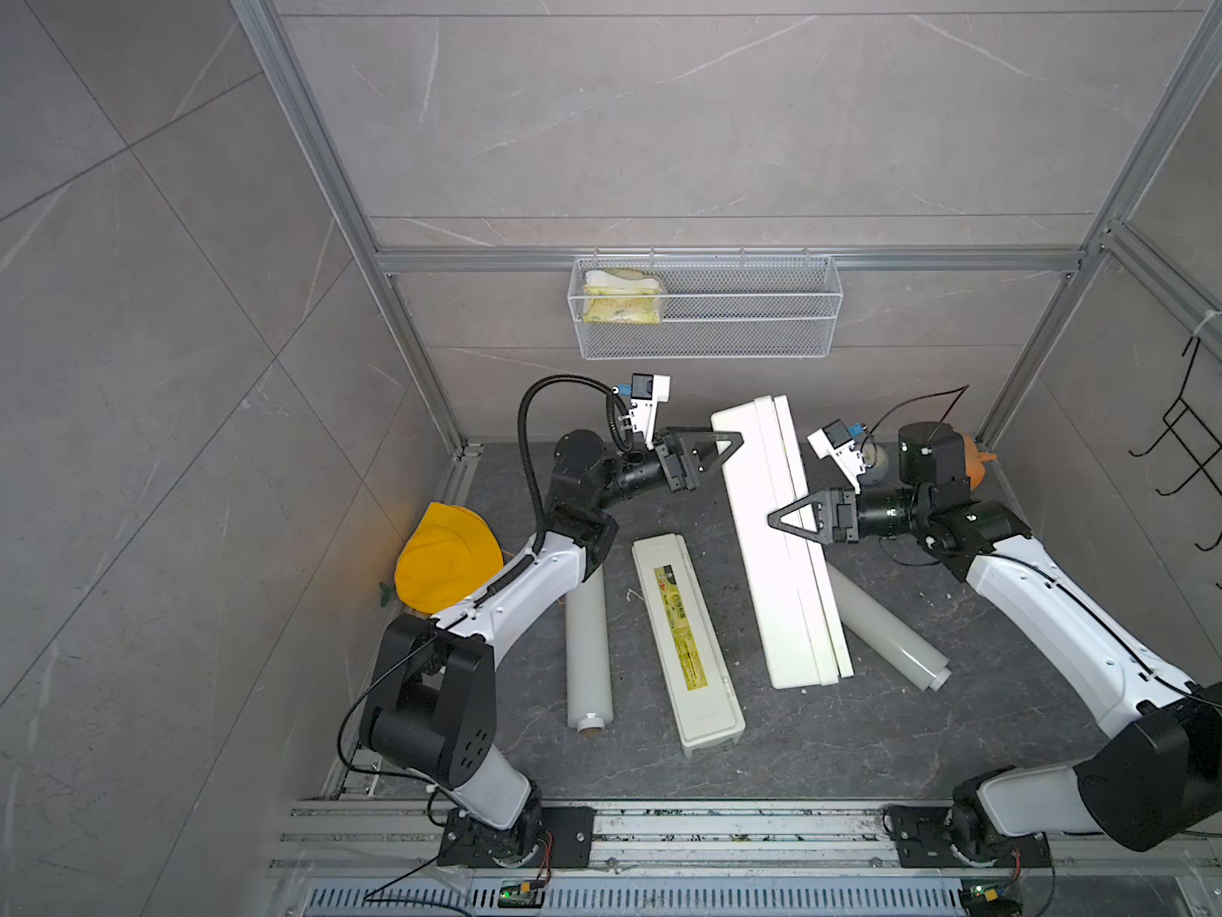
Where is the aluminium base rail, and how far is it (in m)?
(341, 859), 0.737 m
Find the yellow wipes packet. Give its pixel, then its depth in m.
(611, 297), 0.886 m
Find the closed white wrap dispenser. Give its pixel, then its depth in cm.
(705, 704), 79.2 cm
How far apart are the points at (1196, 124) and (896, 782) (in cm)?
100.6
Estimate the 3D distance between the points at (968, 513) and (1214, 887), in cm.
64.2
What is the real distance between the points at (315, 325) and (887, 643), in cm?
98.8
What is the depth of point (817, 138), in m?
0.810
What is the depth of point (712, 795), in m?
0.786
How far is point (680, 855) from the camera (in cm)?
74.2
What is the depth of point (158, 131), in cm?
58.0
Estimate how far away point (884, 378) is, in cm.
116.6
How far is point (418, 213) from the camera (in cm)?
89.2
